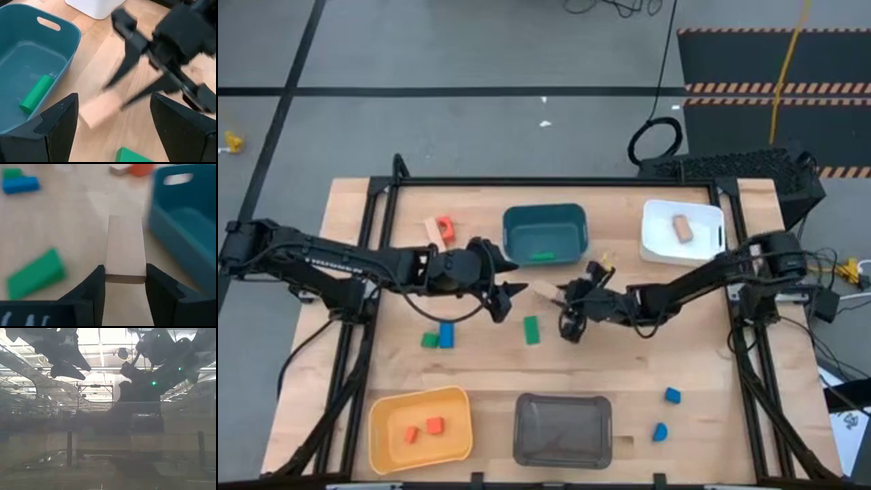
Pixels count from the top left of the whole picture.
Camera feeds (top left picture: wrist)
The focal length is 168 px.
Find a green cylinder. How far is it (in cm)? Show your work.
Location: (37, 92)
Edges: (24, 111), (49, 75)
Span in pixels = sqrt((49 - 24)^2 + (111 - 75)^2) = 44 px
True span ≈ 6.4 cm
Distance = focal length * true span / span in pixels = 168 * 6.4 / 44 = 24.4 cm
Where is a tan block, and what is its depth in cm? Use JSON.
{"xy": [99, 110], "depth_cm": 20.8}
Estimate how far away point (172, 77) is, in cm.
20.7
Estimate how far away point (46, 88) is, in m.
0.257
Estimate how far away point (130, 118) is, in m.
0.283
